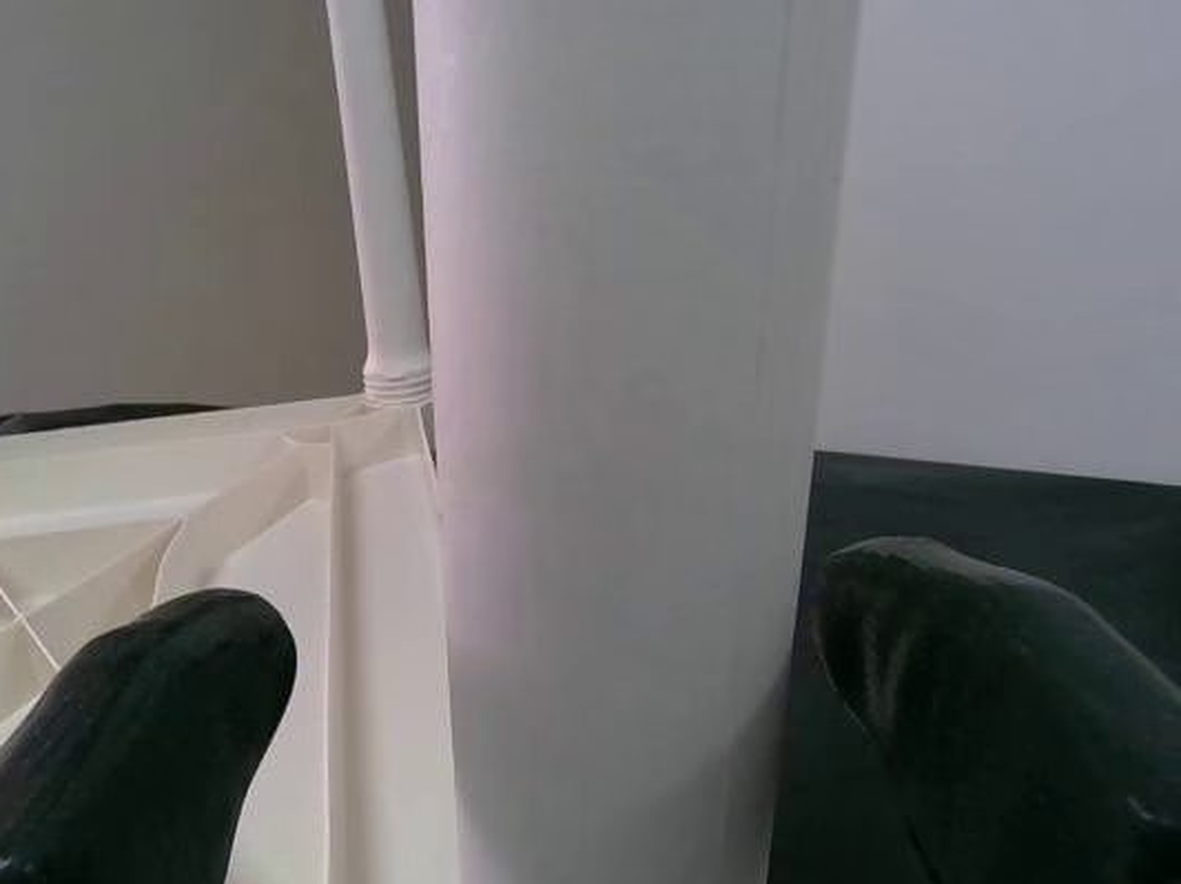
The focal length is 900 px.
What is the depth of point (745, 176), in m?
0.070
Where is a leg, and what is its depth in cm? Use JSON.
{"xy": [628, 508], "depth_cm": 7.9}
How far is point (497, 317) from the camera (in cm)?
7.8
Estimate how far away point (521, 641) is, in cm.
8.6
